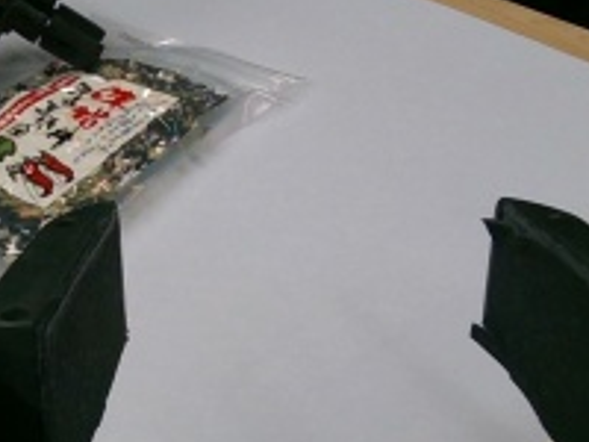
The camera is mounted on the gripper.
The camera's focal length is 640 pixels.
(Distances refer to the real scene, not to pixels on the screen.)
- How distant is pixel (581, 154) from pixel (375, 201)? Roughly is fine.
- 123 mm
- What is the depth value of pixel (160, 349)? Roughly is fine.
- 282 mm
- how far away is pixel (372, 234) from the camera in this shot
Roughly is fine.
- 328 mm
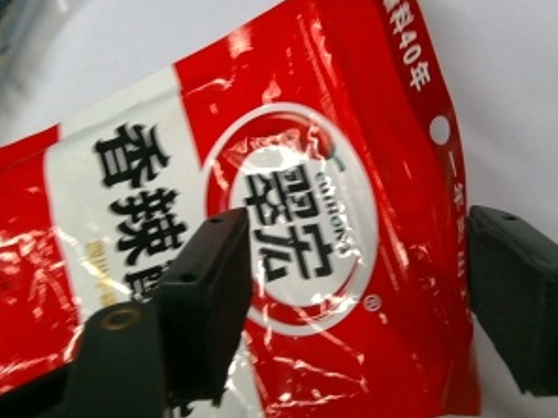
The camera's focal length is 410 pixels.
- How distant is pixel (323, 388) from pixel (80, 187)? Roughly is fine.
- 118 mm
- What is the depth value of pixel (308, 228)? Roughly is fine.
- 141 mm
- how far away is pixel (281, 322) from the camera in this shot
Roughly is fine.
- 140 mm
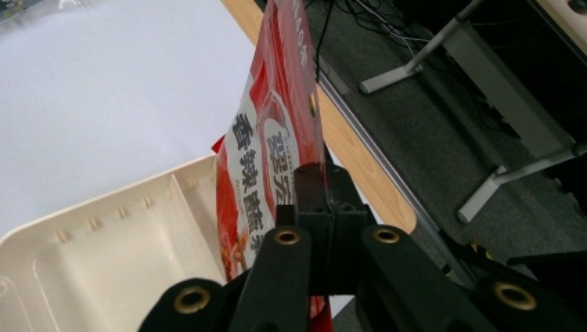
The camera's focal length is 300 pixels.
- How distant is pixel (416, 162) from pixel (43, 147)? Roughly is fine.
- 1443 mm
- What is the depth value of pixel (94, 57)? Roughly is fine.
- 360 mm
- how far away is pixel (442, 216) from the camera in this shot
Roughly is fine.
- 1401 mm
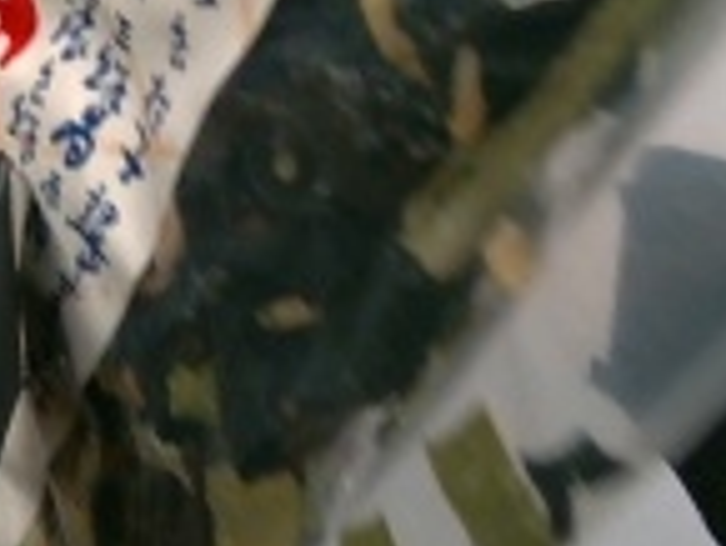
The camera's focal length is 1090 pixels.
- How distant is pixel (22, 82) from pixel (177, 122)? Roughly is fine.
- 25 mm
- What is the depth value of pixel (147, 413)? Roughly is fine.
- 116 mm
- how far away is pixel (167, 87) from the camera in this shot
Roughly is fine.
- 107 mm
